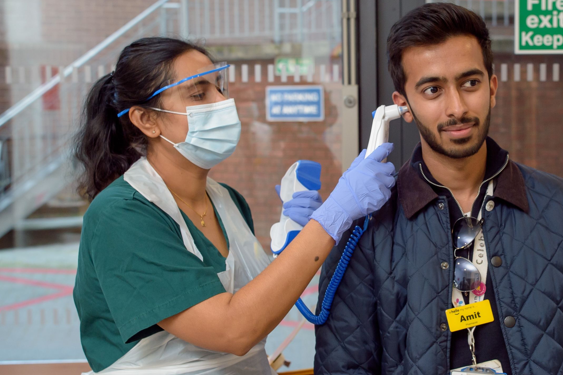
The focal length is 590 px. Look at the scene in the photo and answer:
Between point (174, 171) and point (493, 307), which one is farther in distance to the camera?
point (174, 171)

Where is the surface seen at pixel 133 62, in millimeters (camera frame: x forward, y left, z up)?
(1655, 419, 355)

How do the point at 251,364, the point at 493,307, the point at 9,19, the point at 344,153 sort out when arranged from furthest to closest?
the point at 9,19, the point at 344,153, the point at 251,364, the point at 493,307

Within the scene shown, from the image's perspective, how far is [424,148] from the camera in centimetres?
150

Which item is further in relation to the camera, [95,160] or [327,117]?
[327,117]

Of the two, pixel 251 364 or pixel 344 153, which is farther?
pixel 344 153

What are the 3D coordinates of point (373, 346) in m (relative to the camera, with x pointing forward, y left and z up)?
(1.42, -0.22, -0.38)

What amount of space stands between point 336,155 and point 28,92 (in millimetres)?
1690

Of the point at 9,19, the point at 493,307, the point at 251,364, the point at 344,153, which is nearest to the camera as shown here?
the point at 493,307

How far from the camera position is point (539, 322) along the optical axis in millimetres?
1321

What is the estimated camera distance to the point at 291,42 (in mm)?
2897

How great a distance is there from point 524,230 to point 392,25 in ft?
3.88

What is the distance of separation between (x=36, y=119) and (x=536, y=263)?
8.79ft

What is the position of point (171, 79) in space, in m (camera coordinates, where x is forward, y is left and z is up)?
(1.64, 0.31, 0.30)

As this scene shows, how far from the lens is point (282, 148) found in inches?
114

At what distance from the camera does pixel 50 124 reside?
3190 millimetres

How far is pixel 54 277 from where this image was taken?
3.33 metres

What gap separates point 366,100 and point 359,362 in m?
1.26

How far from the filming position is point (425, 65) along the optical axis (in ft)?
4.67

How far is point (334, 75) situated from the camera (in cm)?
280

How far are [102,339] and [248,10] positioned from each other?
6.40 ft

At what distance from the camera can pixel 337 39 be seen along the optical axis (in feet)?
9.19

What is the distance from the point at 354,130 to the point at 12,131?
194 centimetres
